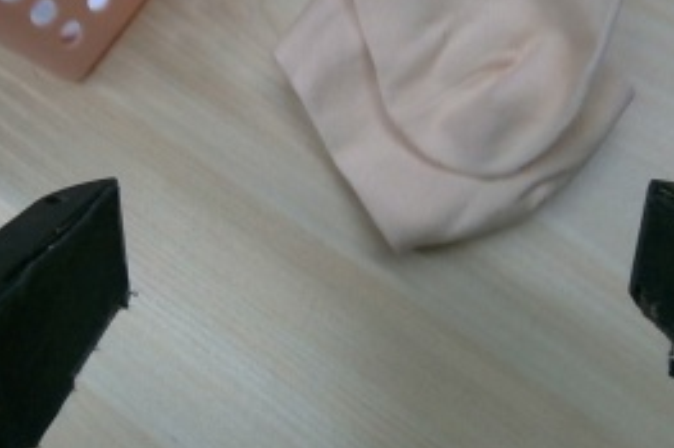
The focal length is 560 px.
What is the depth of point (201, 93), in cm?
19.7
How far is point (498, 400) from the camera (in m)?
0.163
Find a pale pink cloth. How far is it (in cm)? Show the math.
Location: (439, 55)
Opposite edges: (278, 55), (600, 55)
Size in pixels = 600 - 278 = 322 px
True size ~ 10.5 cm
Distance from the camera = focal length * true size / size in pixels = 560 * 10.5 / 322 = 18.3 cm
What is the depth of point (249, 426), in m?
0.170
